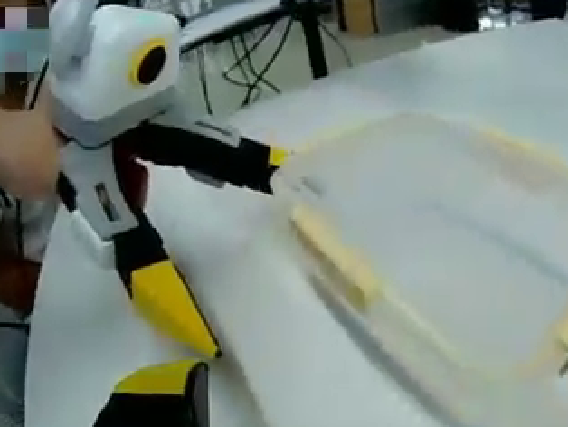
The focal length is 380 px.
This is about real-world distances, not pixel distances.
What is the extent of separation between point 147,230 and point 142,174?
7.1 centimetres

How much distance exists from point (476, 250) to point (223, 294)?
169 millimetres

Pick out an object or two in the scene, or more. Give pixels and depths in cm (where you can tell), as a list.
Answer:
- seated person (13, 53)
- container (460, 237): 22.7 cm

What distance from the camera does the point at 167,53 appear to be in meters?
0.20

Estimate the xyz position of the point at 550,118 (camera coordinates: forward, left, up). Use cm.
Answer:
(31.7, -26.9, 10.1)

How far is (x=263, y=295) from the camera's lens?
244mm

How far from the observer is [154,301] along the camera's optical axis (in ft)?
0.53

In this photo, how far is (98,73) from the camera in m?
0.17

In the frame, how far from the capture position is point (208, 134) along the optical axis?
0.820ft

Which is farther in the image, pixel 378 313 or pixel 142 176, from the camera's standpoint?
pixel 142 176

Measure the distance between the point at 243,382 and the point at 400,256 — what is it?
12.4 centimetres

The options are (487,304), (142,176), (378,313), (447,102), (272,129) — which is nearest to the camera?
(378,313)

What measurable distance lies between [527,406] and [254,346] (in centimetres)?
14.7

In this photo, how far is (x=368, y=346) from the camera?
18.8 cm

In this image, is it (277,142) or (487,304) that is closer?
(487,304)

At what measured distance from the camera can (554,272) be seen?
0.18 meters

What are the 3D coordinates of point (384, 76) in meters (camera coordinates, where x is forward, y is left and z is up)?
(0.551, -0.146, 0.211)

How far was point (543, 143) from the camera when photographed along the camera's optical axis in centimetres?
28.4
